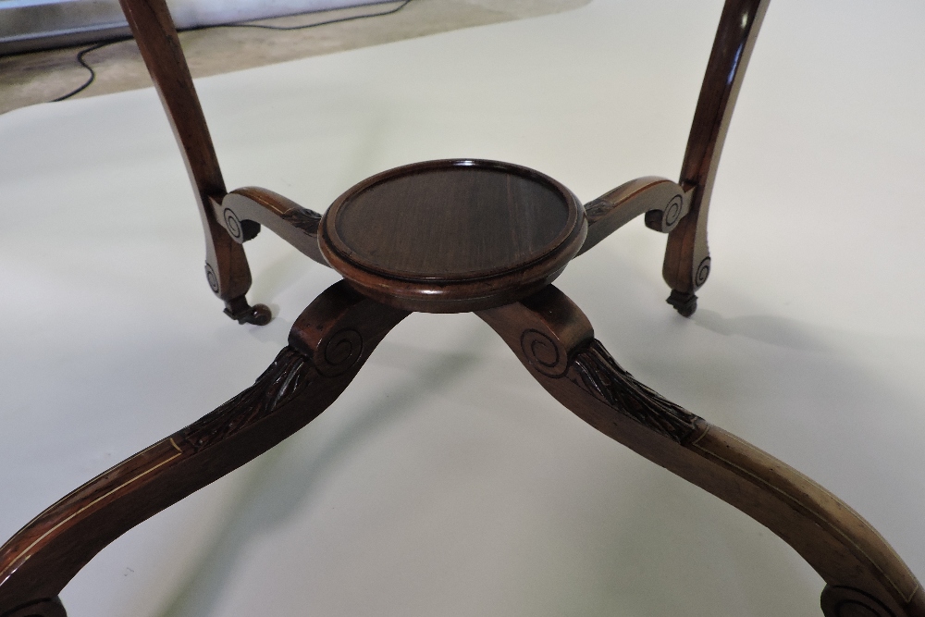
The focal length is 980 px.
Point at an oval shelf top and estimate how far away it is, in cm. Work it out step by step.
Location: (450, 226)
Opposite edges: (319, 235), (584, 216)
Span in pixels = sqrt((584 - 319)^2 + (235 - 216)^2) = 266 px
Real span: about 22.0 cm
Distance = focal length * real span / span in pixels = 980 * 22.0 / 266 = 81.1 cm
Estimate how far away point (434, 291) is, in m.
0.737
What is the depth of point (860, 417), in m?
0.963
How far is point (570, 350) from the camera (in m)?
0.773
